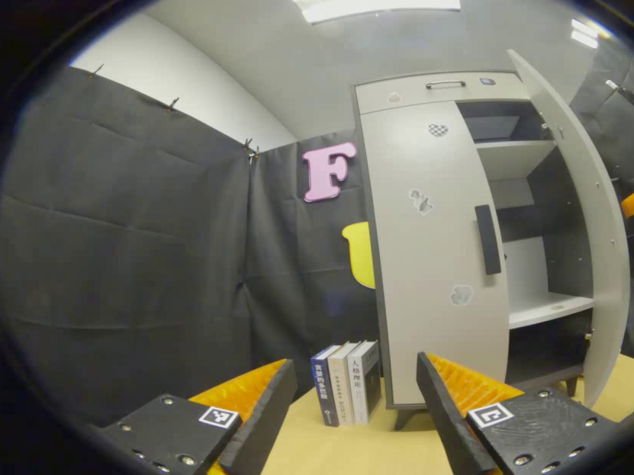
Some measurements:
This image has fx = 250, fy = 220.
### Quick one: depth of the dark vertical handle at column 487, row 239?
Somewhere near 0.376 metres.

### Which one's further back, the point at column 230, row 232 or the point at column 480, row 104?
That's the point at column 230, row 232.

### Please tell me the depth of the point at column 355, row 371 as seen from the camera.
It's 0.539 metres away.

